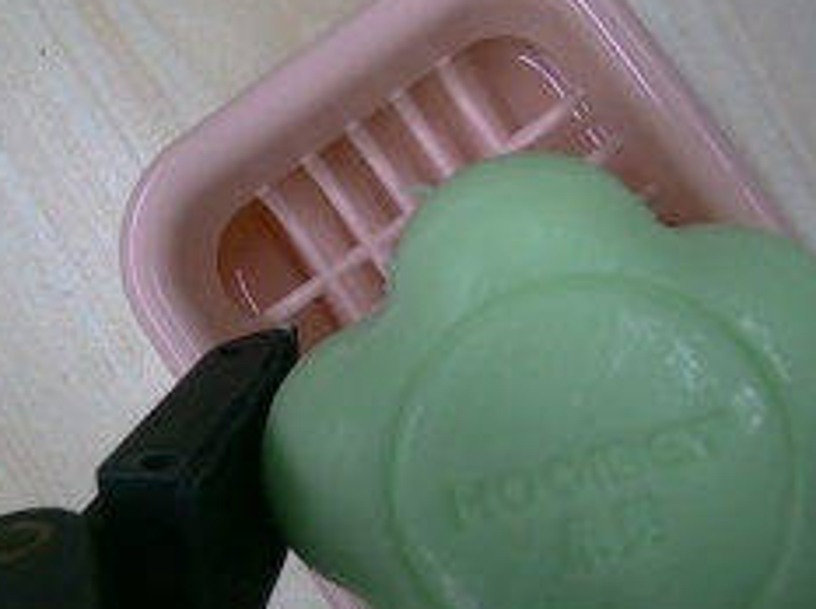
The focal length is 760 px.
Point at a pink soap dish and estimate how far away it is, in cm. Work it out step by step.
Position in the image: (492, 61)
Endpoints: (132, 207), (672, 74)
Size in pixels = √((672 − 132)² + (207 − 74)²) = 556 px
Real size ≈ 8.1 cm
Distance = focal length × real size ÷ size in pixels = 760 × 8.1 ÷ 556 = 11.1 cm
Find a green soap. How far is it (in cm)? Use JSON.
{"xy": [555, 446], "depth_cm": 6.7}
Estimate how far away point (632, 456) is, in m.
0.067
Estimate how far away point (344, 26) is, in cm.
11.2
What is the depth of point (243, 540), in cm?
7.6
